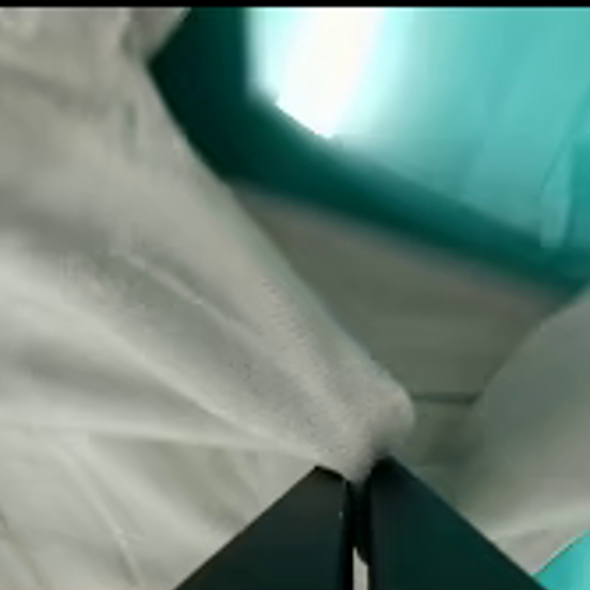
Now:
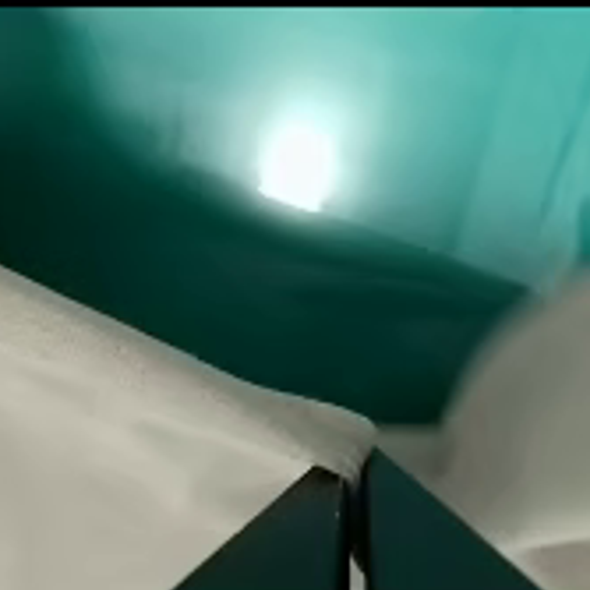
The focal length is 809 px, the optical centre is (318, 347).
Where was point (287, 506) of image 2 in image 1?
on the gripper
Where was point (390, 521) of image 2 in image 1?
on the gripper
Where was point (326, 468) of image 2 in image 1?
on the gripper
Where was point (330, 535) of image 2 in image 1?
on the gripper
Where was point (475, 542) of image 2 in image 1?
on the gripper
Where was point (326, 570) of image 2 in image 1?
on the gripper
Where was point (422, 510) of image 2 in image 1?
on the gripper
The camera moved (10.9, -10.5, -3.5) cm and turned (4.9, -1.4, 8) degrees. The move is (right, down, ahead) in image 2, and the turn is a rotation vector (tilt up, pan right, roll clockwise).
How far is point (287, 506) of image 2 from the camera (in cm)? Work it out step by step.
In image 1: it moves with the camera, so can't triangulate
Depth by eye ≈ 13.3 cm
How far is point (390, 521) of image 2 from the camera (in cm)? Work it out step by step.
In image 1: it moves with the camera, so can't triangulate
Depth by eye ≈ 12.7 cm
